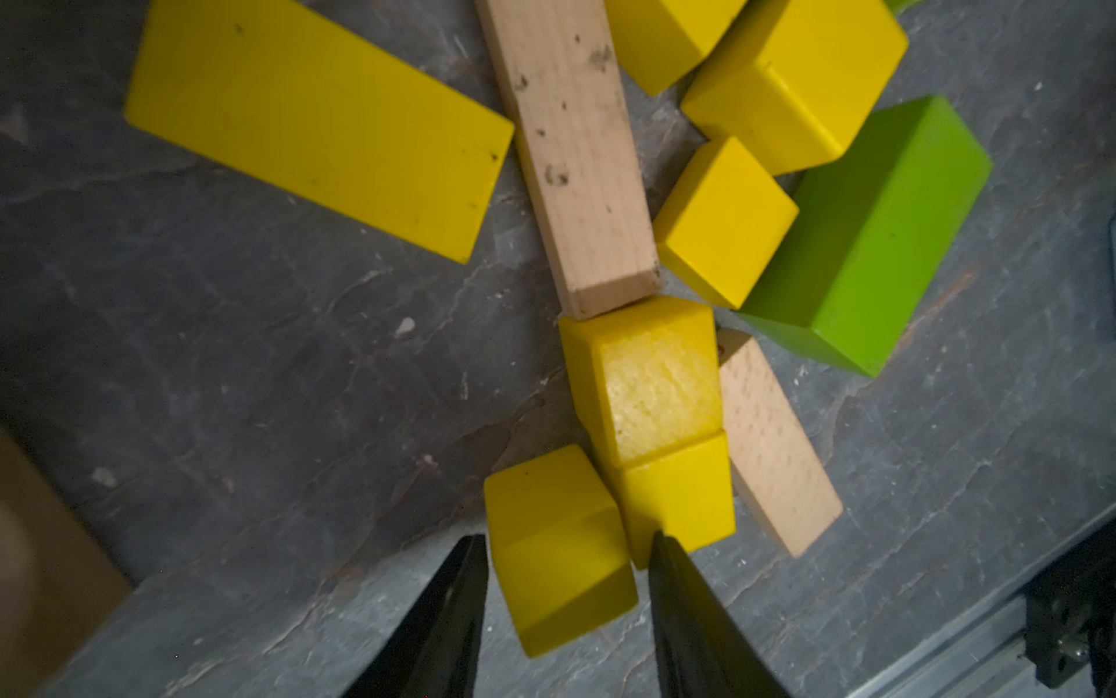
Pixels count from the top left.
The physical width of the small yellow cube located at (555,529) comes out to 3 cm.
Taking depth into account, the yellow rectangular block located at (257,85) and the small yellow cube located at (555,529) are 10 cm apart.
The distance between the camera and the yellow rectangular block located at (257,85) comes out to 7 cm.
